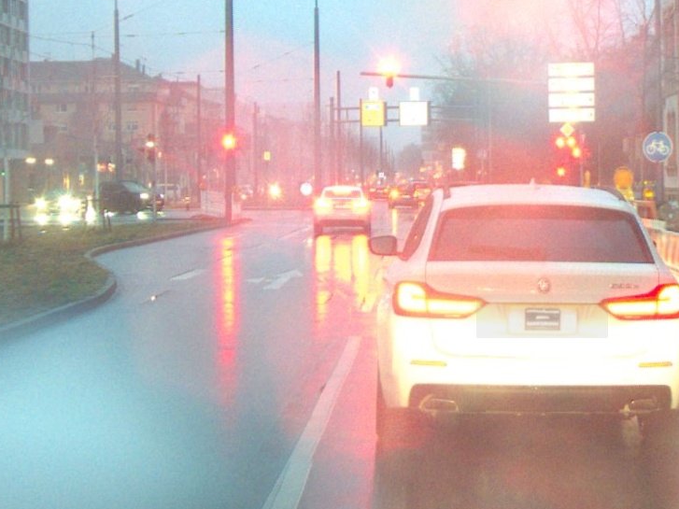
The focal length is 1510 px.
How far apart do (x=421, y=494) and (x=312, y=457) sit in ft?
1.98

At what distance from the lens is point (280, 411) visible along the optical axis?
25.0ft

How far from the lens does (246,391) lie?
25.5 feet

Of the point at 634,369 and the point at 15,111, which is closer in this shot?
the point at 634,369

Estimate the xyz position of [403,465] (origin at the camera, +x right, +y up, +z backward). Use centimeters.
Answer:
(33, -101, -765)

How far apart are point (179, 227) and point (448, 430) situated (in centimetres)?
4033

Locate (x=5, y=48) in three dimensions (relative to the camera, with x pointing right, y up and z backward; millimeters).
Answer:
(-8134, 4831, -37757)

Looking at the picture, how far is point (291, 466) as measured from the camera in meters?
7.82

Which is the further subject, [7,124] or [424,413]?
[7,124]

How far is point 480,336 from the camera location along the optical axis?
7743 millimetres

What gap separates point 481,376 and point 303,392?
0.90 m

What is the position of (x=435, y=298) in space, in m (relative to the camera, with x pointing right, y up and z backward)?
(0.50, -0.22, -7.77)

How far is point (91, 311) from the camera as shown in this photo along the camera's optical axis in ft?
57.7

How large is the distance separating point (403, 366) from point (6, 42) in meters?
31.6

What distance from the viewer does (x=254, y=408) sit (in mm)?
7649

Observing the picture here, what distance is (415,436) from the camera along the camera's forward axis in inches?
304

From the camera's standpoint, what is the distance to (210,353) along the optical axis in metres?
7.52

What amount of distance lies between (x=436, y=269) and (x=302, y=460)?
1.15 metres

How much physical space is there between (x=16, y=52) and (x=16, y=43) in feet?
0.90

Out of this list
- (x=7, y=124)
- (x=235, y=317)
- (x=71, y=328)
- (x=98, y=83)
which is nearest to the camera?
(x=235, y=317)

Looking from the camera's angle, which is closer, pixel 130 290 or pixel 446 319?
pixel 446 319

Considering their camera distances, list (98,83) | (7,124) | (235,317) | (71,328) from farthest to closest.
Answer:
(98,83) → (7,124) → (71,328) → (235,317)

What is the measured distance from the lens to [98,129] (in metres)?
47.9
